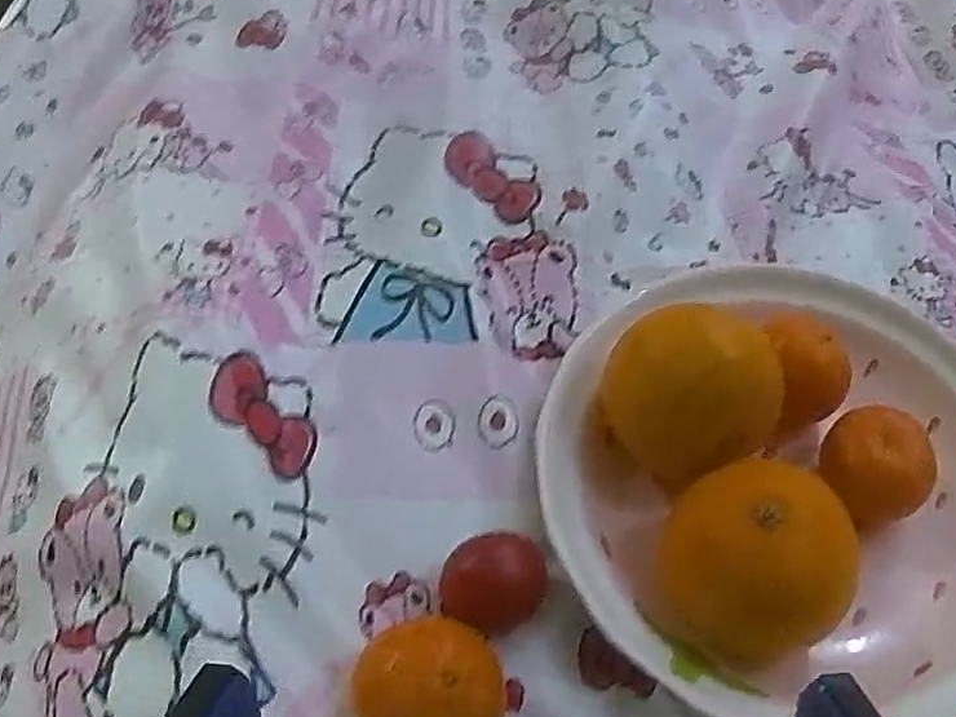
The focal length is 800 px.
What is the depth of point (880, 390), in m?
0.309
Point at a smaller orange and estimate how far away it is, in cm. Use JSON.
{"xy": [875, 452], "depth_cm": 26.2}
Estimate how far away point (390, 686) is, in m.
0.205
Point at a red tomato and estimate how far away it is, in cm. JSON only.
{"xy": [494, 580], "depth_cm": 23.2}
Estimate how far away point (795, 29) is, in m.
0.444
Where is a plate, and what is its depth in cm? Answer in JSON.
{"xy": [954, 593], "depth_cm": 26.3}
